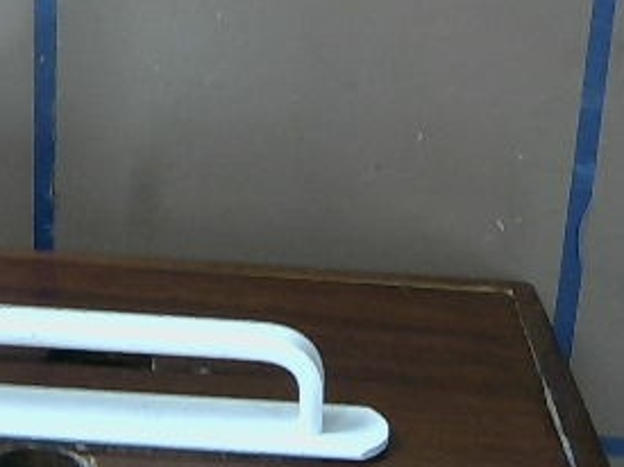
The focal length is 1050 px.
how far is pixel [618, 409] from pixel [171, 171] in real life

Approximately 0.237 m.

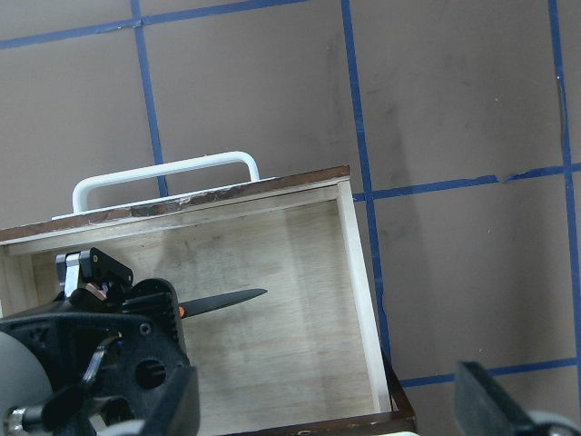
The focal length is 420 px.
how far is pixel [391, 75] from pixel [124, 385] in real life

Approximately 0.426 m.

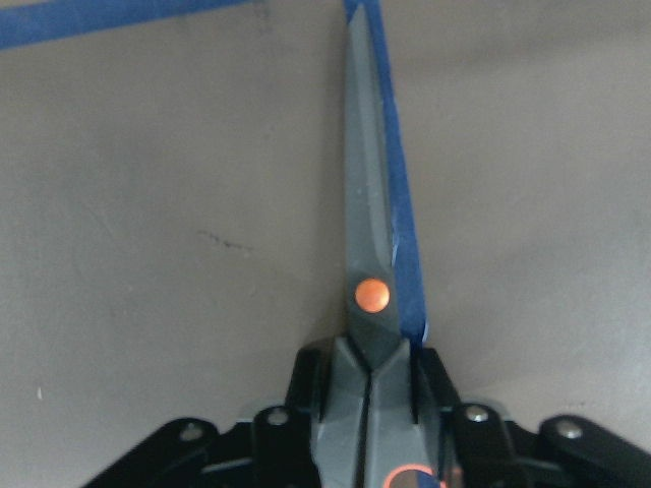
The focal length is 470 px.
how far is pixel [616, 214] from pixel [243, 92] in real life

Approximately 0.122 m.

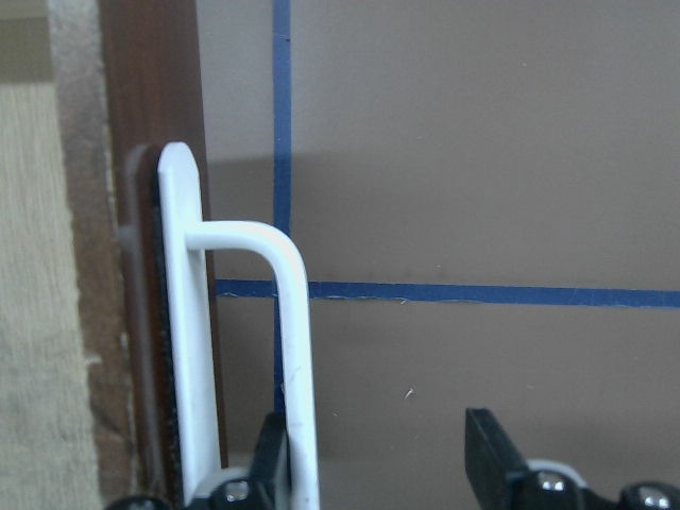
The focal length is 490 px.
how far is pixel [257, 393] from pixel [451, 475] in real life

Approximately 0.123 m.

